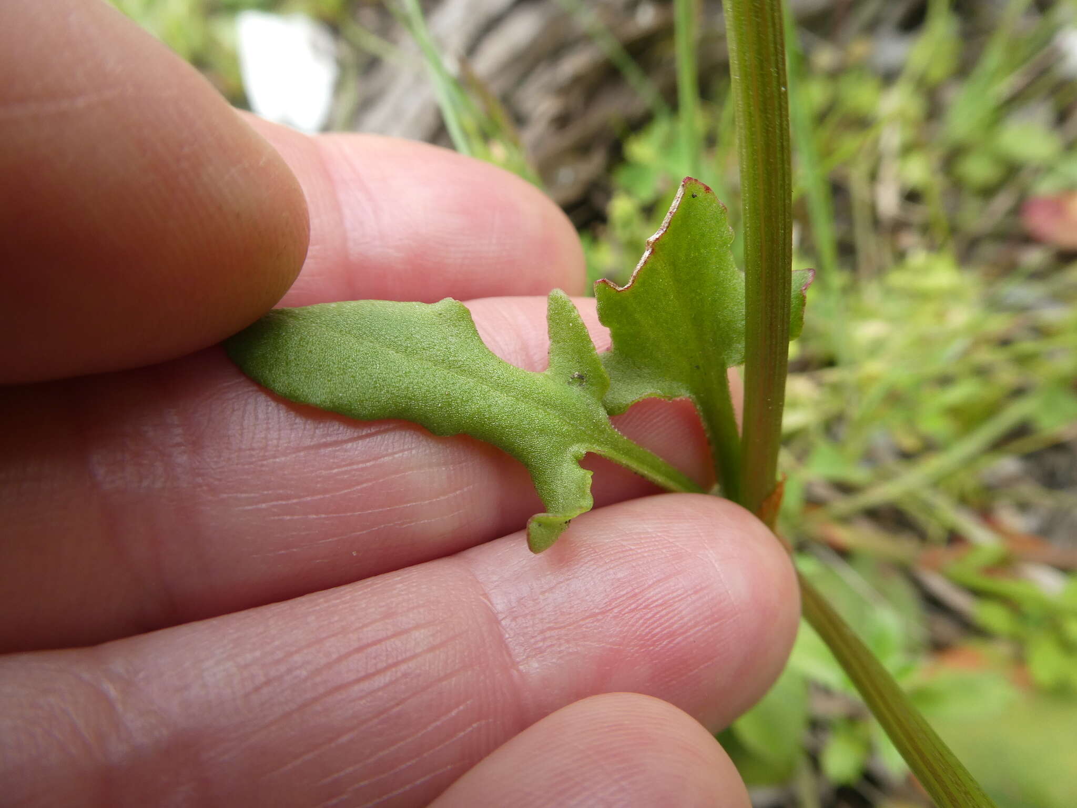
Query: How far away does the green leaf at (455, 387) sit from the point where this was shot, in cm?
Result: Around 8.1 cm
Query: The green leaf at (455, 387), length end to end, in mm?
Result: Around 40 mm
